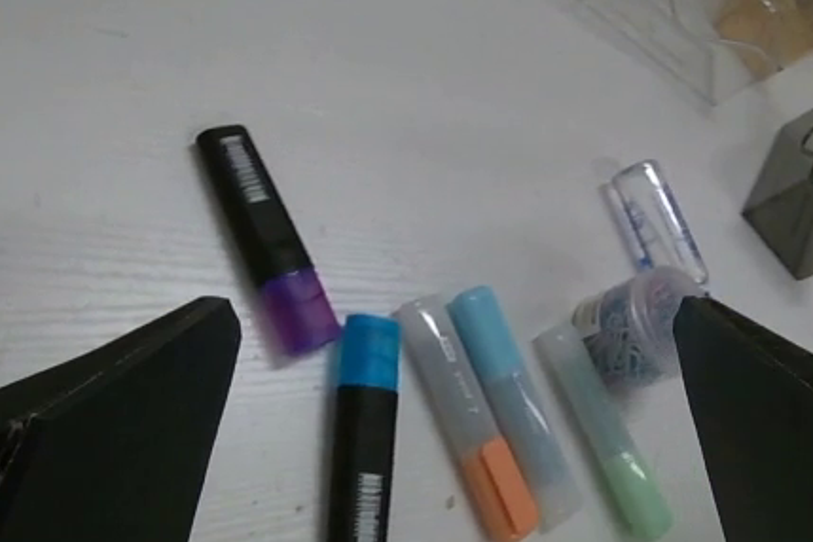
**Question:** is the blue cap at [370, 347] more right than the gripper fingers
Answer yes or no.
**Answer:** no

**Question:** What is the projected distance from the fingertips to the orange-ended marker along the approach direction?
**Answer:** Still 0.041 m.

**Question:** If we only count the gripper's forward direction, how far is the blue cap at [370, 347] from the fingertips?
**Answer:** The blue cap at [370, 347] is 0.079 m ahead.

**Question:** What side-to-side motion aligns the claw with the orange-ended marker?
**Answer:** Maybe 0.010 m right.

